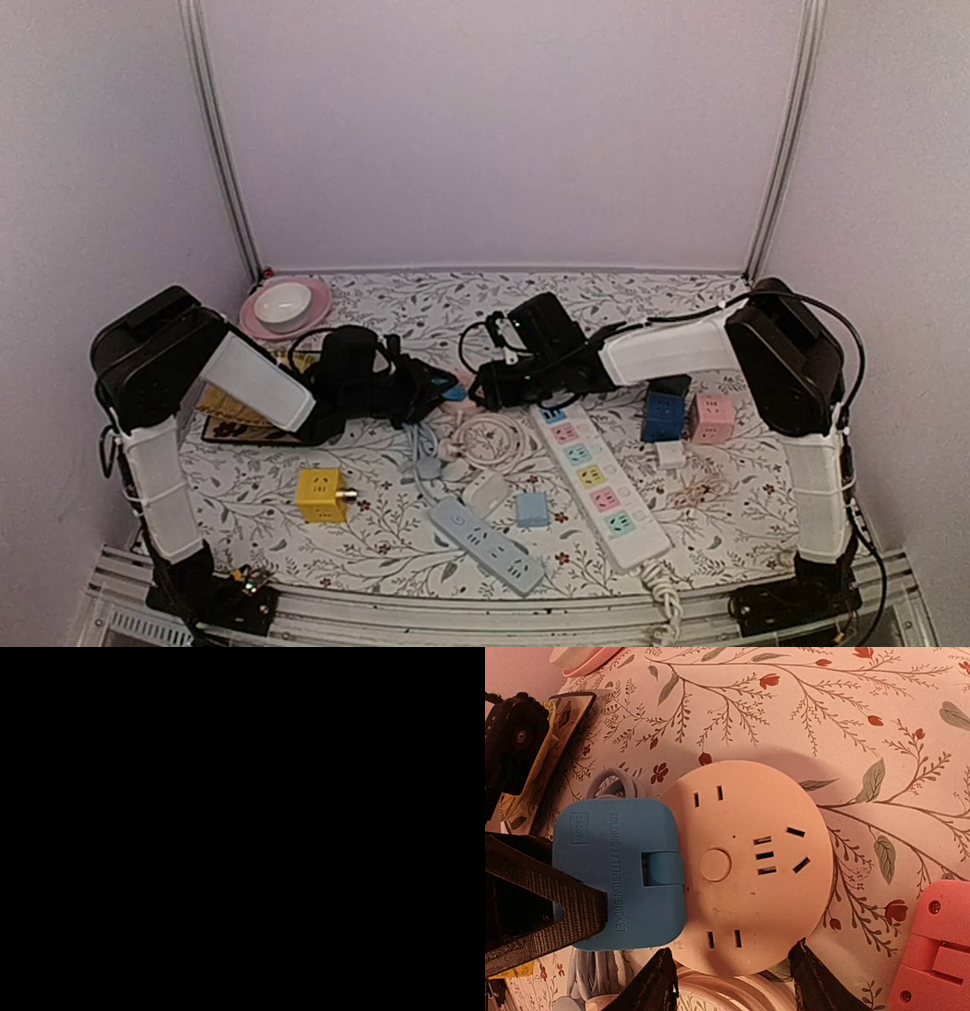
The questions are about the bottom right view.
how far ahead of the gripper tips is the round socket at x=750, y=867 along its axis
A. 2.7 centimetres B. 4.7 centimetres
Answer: A.
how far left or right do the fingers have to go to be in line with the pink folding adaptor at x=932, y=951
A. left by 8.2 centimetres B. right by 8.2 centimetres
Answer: B.
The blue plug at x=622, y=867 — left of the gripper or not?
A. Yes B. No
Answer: A.
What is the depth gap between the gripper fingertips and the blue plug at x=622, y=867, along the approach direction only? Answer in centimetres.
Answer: 1.5 centimetres.
